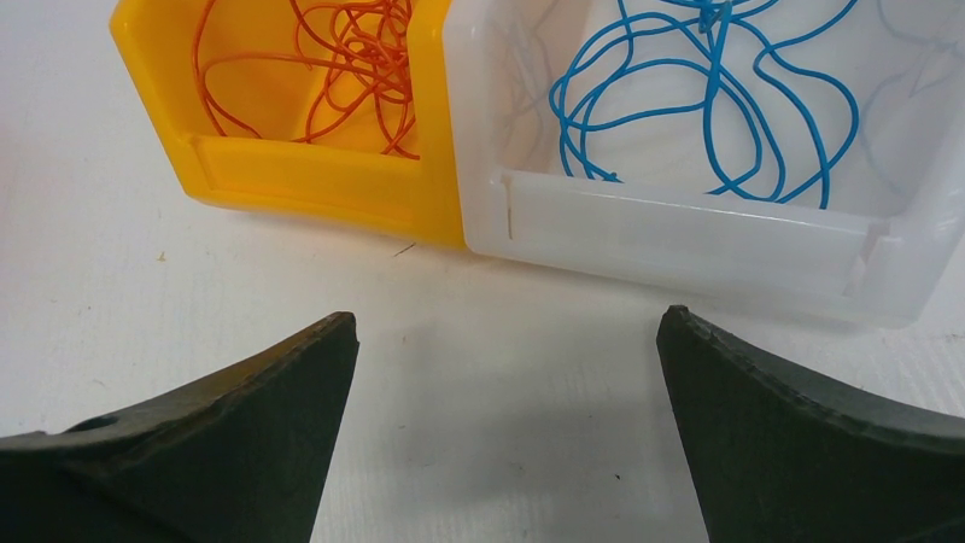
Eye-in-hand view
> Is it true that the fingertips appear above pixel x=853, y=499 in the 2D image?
Yes.
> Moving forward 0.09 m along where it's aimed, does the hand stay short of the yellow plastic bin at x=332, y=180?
No.
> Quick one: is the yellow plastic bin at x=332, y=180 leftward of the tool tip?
Yes.
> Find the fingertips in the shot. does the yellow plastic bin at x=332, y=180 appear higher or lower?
Higher.
